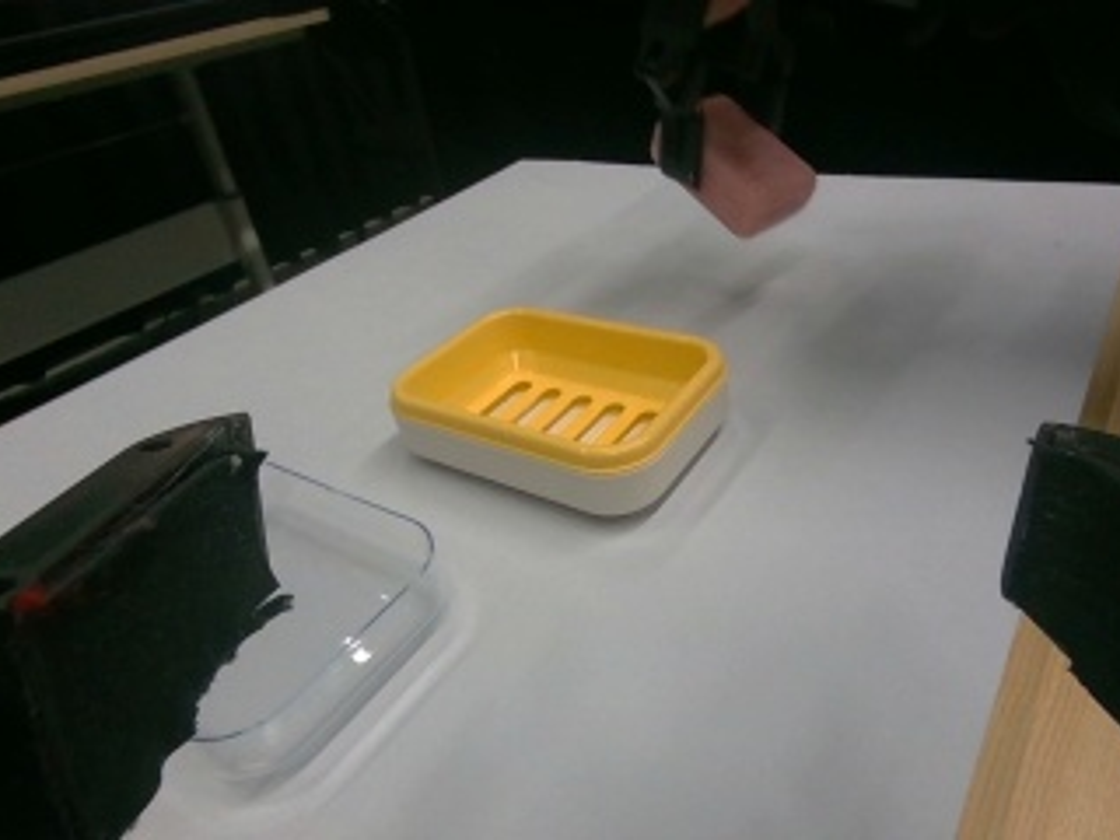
Is the dish's width under 3.5 in?
no
the depth at the bar in inches?
14.9
